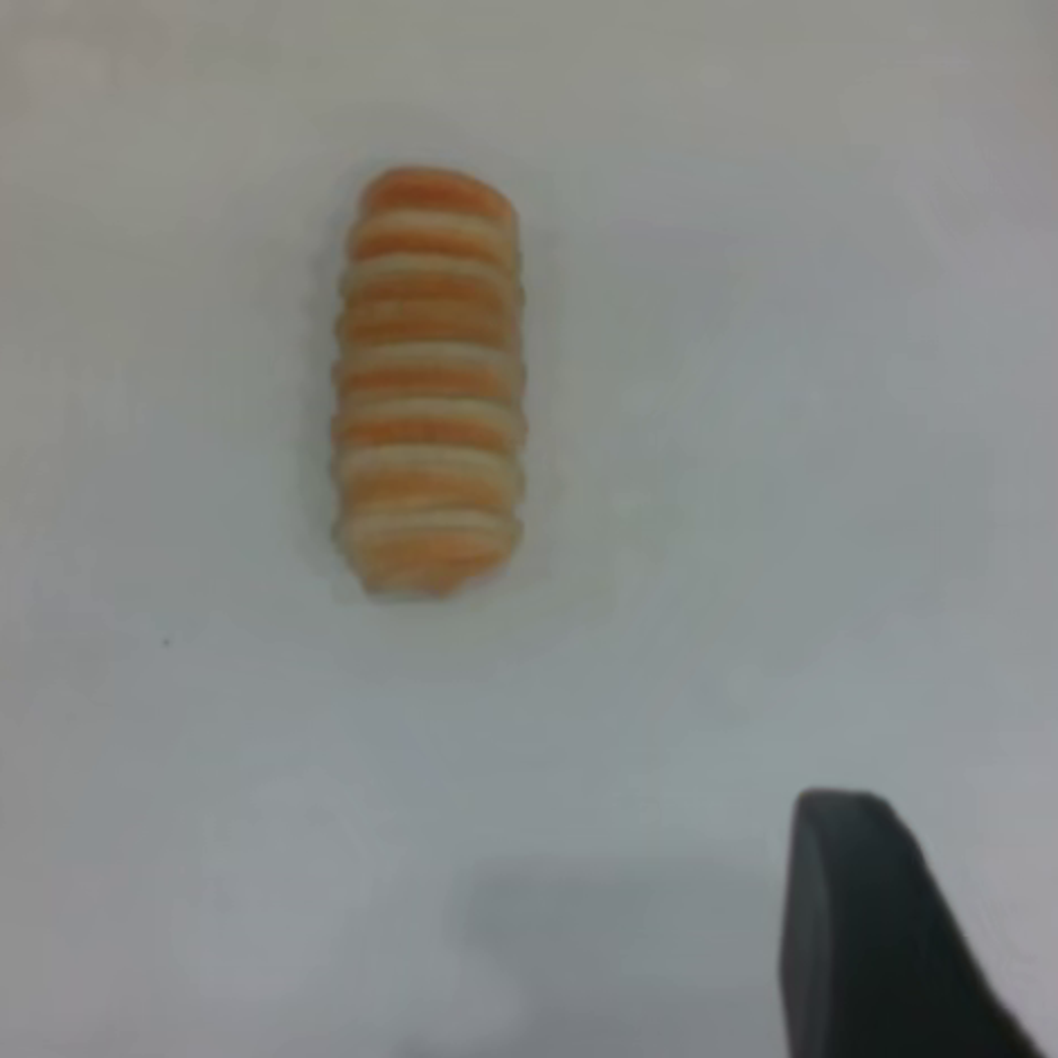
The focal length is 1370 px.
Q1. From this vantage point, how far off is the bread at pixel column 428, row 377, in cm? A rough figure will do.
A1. 43 cm, roughly.

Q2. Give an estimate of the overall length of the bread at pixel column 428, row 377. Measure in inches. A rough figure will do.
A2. My estimate is 6 in.

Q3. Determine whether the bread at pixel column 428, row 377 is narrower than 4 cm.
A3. nope

